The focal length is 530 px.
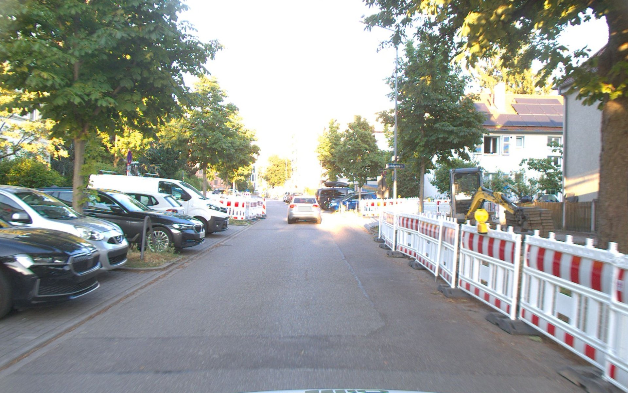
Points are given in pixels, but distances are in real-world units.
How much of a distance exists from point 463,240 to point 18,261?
601cm

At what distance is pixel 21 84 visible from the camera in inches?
374

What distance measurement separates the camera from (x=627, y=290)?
13.7 ft

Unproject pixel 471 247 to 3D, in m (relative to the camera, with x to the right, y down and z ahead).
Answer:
(2.34, 0.79, 8.11)

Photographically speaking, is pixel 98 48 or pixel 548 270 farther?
pixel 98 48

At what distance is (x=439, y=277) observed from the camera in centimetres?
1027

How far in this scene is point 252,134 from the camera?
39.0 meters

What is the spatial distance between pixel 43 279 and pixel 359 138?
34.3 m

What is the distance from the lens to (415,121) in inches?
939

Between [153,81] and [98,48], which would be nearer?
[98,48]

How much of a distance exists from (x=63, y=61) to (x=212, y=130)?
15.7m

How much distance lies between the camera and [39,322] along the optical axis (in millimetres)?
6289

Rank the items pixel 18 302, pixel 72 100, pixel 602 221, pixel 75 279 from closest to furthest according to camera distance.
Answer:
pixel 18 302
pixel 75 279
pixel 602 221
pixel 72 100

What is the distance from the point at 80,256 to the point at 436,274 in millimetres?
6449

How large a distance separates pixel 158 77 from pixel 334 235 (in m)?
9.90

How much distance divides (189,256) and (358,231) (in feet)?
35.5

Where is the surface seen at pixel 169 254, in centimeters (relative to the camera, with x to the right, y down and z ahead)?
(-340, 133, 1201)

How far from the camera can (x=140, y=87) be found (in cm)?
1222

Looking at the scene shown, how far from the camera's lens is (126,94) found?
36.8 ft

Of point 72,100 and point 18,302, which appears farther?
point 72,100

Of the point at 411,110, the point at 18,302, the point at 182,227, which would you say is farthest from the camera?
the point at 411,110

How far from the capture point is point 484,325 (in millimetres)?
6453

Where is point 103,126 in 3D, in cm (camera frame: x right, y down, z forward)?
(-465, -138, 1137)
